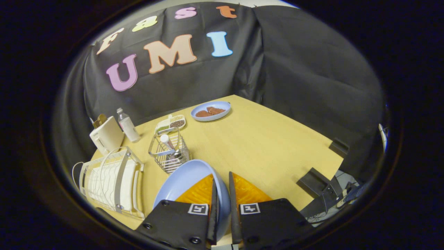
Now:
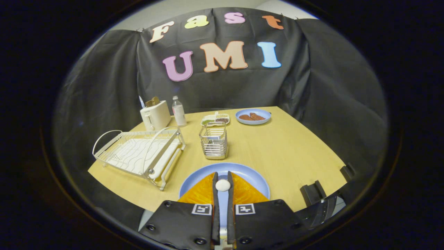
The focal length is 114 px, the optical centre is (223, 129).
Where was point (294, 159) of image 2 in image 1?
[274, 150]
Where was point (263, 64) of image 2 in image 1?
[213, 54]
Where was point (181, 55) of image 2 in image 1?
[124, 60]
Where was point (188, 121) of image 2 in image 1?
[141, 133]
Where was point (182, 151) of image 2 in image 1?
[143, 173]
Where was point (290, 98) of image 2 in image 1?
[246, 84]
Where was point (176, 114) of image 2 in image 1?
[125, 129]
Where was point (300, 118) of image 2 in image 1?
[261, 101]
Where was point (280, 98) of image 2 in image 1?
[235, 86]
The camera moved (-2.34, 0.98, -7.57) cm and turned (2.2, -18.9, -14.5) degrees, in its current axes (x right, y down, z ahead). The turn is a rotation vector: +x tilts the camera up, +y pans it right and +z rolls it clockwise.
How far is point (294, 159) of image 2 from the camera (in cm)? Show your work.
In image 1: (274, 150)
Lens distortion: too large to triangulate
Estimated depth ≈ 30.6 cm
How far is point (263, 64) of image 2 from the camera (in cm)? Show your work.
In image 1: (213, 54)
Lens distortion: too large to triangulate
Estimated depth ≈ 73.5 cm
